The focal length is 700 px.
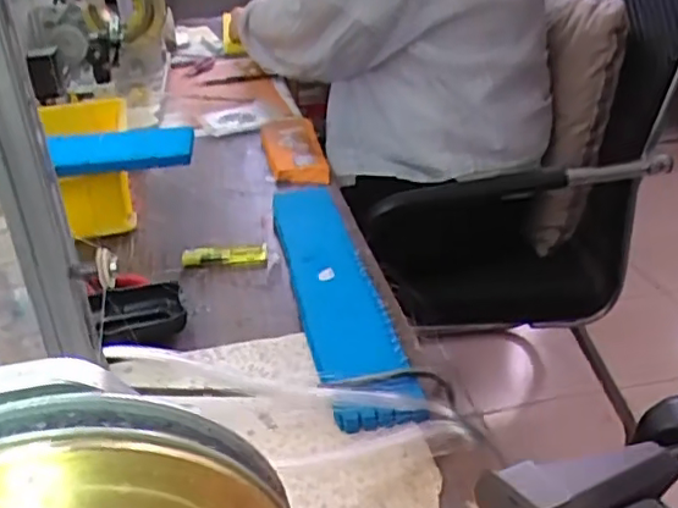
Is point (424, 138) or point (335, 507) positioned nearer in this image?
point (335, 507)

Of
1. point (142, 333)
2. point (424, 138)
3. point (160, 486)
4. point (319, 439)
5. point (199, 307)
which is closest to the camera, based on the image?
point (160, 486)

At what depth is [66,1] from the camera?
868 millimetres

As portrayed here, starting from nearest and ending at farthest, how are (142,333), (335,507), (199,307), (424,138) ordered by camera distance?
1. (335,507)
2. (142,333)
3. (199,307)
4. (424,138)

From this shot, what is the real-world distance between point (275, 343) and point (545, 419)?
3.419ft

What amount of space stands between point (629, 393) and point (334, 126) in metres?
0.915

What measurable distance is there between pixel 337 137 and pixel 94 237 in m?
0.422

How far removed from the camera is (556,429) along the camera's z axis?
143.5 cm

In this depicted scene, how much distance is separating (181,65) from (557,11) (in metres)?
0.560

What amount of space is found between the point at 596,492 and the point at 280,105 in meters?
0.763

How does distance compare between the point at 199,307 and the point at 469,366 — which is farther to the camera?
the point at 469,366

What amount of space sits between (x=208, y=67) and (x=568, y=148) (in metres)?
0.537

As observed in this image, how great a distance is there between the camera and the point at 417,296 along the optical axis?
3.351 ft

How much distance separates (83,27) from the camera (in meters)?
0.894

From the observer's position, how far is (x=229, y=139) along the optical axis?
0.853 meters

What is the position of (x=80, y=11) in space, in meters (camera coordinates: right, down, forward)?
(-0.325, -0.304, 0.875)

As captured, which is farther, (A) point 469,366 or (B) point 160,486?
(A) point 469,366

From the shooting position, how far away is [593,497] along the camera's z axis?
256 mm

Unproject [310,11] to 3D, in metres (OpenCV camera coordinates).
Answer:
(-0.034, -0.289, 0.840)

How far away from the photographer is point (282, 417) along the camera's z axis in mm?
463

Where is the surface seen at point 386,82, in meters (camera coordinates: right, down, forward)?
(0.062, -0.223, 0.918)

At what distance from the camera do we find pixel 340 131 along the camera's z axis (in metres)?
0.974

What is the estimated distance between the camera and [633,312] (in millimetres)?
1565
